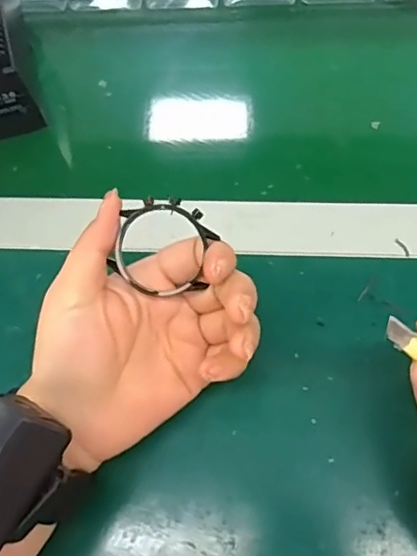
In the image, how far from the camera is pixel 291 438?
304 mm

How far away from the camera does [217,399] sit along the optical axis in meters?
0.310

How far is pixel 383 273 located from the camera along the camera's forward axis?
33.5 cm

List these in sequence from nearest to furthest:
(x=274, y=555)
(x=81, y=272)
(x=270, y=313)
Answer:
(x=81, y=272), (x=274, y=555), (x=270, y=313)

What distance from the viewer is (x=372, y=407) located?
0.302m

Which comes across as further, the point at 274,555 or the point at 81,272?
the point at 274,555

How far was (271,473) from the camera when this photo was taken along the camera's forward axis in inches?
11.79

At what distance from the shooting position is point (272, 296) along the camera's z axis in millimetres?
335

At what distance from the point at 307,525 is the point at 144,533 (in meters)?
0.083

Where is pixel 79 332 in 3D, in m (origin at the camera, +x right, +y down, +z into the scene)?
(-0.059, 0.024, 0.253)

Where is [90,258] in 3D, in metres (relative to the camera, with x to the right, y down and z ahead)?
(-0.056, -0.010, 0.262)

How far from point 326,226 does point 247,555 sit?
0.635ft

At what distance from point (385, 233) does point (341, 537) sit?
177mm

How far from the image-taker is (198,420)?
0.306 metres

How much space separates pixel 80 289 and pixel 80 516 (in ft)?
0.387

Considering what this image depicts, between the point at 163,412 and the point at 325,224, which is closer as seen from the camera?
the point at 163,412

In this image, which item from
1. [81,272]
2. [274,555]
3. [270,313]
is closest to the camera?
[81,272]

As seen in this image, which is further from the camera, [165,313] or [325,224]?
[325,224]

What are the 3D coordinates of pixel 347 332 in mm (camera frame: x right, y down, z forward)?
(84, 32, 323)

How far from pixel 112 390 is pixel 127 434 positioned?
0.030 metres

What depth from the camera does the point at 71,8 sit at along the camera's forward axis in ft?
1.581

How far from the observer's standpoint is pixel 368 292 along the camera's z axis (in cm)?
33.1

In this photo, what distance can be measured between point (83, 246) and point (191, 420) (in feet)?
0.376
